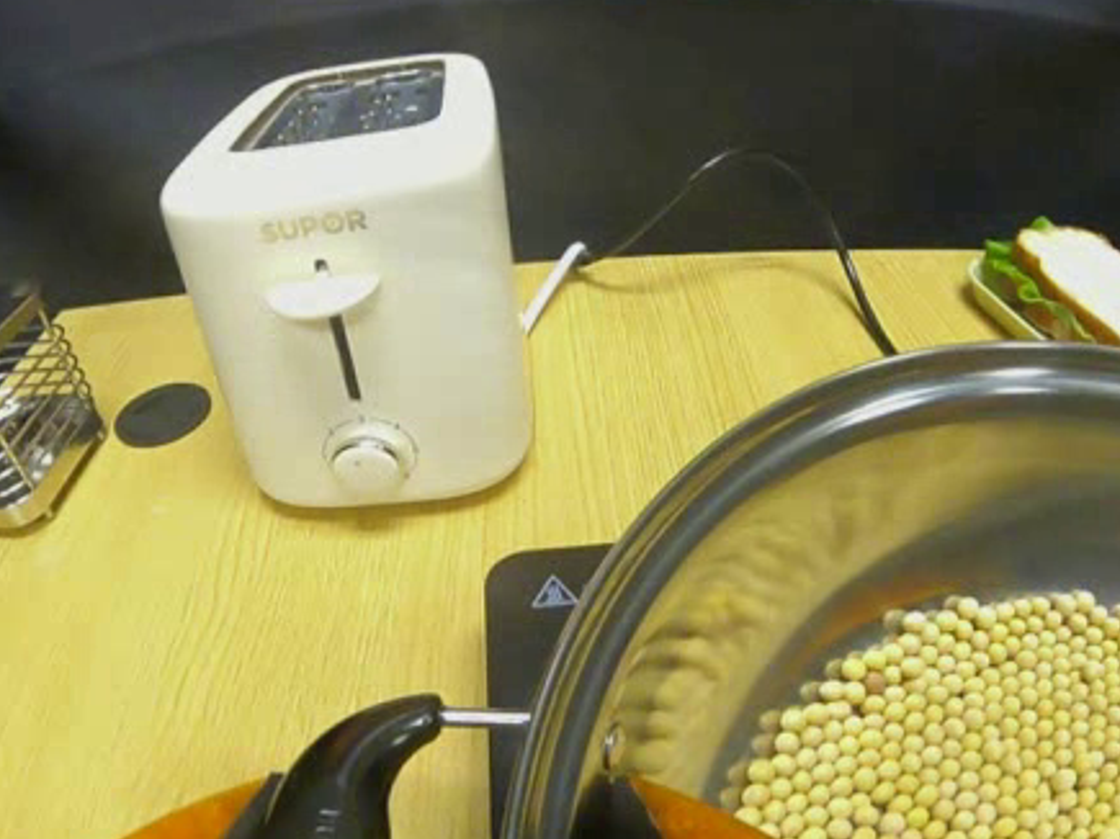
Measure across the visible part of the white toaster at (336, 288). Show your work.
Real size: about 10.5 cm
Opposite edges: (193, 307), (512, 265)
Size in the image = sqrt((512 - 193)^2 + (307 - 265)^2) = 322 px
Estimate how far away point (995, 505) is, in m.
0.183
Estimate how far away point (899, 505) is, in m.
0.180
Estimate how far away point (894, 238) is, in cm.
52.7
